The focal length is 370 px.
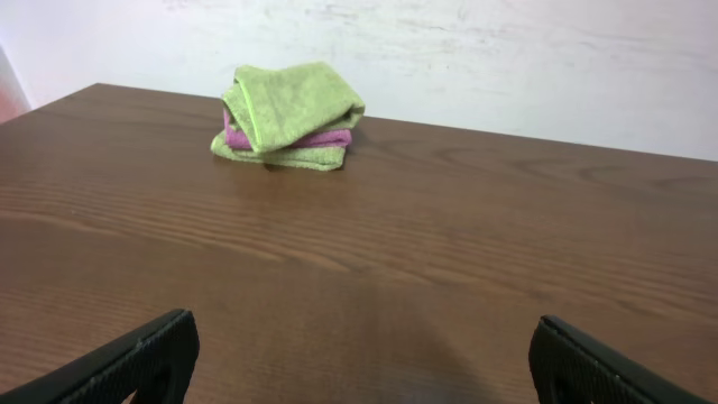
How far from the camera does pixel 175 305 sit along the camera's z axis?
28.7cm

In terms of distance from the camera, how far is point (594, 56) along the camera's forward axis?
55.6cm

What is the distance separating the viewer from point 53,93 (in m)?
0.711

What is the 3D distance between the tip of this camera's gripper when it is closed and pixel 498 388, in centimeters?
20.7

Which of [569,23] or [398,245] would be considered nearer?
[398,245]

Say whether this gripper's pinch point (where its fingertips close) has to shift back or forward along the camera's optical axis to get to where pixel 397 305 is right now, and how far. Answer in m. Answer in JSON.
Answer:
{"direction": "forward", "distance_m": 0.209}

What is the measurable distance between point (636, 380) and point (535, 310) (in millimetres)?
276

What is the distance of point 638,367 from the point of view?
0.067 metres

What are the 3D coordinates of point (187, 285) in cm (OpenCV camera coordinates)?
(-14.6, 7.0, 30.4)

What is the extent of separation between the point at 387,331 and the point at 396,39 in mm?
470

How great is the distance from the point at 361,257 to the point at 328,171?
0.160 meters

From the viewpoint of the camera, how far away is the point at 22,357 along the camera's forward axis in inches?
9.60

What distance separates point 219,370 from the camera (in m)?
0.247

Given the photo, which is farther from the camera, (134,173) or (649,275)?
(134,173)

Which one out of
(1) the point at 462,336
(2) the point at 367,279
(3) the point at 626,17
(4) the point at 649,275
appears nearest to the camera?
(1) the point at 462,336

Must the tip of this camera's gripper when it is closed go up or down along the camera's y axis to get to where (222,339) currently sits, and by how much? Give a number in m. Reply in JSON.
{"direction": "down", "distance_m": 0.067}

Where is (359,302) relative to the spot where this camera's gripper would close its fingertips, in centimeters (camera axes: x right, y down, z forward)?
(-0.1, 5.0, 20.9)

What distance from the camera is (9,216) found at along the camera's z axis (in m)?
0.357

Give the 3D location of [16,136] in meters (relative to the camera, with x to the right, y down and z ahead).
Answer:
(-0.466, -0.089, 0.486)

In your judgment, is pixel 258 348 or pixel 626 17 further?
pixel 626 17

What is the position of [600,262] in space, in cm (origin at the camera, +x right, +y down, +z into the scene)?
(24.2, 6.0, 36.7)

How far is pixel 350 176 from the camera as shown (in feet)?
1.517

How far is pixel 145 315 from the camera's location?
0.911 ft

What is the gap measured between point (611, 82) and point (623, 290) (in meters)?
0.389

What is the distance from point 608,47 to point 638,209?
0.263m

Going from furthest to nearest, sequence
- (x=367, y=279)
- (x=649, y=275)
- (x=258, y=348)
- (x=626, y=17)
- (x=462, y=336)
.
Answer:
(x=626, y=17) → (x=649, y=275) → (x=367, y=279) → (x=462, y=336) → (x=258, y=348)

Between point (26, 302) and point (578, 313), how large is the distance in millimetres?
447
